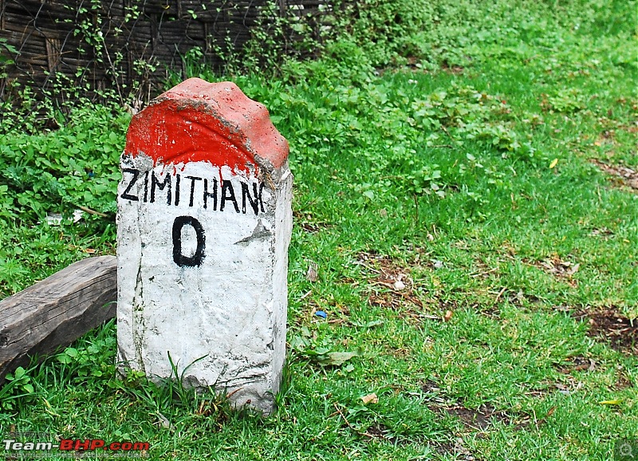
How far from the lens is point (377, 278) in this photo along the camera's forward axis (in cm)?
448

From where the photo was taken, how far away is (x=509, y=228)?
16.8ft

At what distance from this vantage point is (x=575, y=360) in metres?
3.96

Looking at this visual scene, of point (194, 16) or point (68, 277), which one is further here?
point (194, 16)

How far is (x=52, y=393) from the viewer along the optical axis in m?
3.08

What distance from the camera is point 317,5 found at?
22.7 feet

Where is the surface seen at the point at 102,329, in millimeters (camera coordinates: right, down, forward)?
(-1048, 481, 3451)

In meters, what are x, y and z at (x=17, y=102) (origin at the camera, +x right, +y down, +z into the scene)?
(-2.16, -0.92, 5.11)

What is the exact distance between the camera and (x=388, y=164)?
5602 millimetres

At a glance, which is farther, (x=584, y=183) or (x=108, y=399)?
(x=584, y=183)

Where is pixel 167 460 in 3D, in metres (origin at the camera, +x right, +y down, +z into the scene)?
(-0.60, 0.92, 2.84)

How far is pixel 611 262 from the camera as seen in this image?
488 centimetres

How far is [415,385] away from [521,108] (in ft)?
14.3

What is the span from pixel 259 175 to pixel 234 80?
3.50m

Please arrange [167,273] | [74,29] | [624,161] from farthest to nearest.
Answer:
[624,161], [74,29], [167,273]

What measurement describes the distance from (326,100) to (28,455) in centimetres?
411

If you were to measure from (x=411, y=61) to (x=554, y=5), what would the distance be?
3674 mm

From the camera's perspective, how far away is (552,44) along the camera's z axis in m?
9.13

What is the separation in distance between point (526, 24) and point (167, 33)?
215 inches

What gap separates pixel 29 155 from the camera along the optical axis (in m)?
4.53

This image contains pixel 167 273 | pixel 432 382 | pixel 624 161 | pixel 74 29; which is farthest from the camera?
pixel 624 161

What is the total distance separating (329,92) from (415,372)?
336cm
